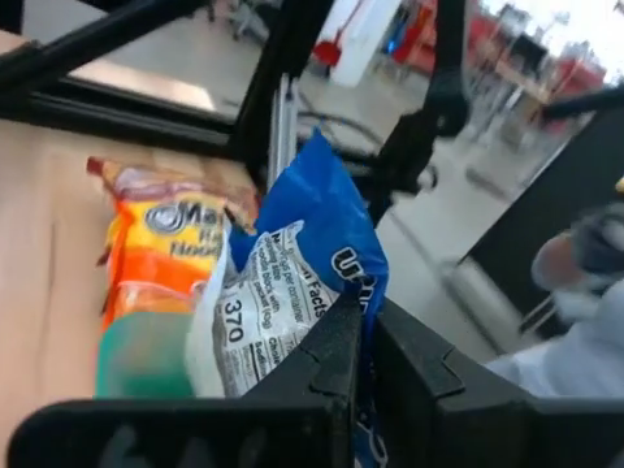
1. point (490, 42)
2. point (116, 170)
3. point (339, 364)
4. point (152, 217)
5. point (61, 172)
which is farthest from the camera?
point (490, 42)

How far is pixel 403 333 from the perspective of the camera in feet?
0.261

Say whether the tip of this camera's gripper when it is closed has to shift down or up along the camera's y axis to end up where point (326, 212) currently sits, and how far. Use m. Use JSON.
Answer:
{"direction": "up", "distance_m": 0.026}

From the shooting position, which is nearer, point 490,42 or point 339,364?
point 339,364

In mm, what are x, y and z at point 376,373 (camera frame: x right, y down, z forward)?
(14, 30, 89)

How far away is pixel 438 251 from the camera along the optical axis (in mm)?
2483

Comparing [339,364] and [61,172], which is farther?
[61,172]

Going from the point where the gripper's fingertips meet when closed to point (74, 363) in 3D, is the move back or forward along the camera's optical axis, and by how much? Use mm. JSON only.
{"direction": "forward", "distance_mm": 117}

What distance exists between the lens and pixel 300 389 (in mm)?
60

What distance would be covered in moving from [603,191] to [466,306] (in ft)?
2.820

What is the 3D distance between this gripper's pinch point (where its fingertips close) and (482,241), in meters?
2.554

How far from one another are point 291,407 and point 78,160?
37.7 centimetres

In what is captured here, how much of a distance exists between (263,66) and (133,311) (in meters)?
0.284

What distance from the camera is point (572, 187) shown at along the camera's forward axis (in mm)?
2085

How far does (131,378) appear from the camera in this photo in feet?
0.694

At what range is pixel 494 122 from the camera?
4.704m

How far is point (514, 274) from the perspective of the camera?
230.3cm

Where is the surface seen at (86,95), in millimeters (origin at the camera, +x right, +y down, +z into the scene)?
(-212, -131, 402)

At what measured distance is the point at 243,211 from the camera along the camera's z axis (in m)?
0.298

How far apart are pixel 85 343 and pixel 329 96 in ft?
12.438

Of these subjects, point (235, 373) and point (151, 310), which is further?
point (151, 310)

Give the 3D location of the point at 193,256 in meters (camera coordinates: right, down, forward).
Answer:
(-0.069, 0.013, 0.245)

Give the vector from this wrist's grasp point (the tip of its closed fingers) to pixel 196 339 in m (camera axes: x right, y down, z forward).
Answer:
(-0.047, 0.010, 0.013)

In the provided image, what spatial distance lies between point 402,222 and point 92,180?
91.94 inches

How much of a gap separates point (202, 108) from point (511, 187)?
170.90 inches

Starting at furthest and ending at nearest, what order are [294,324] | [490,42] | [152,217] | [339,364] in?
[490,42] → [152,217] → [294,324] → [339,364]

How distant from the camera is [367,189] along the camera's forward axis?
0.570 metres
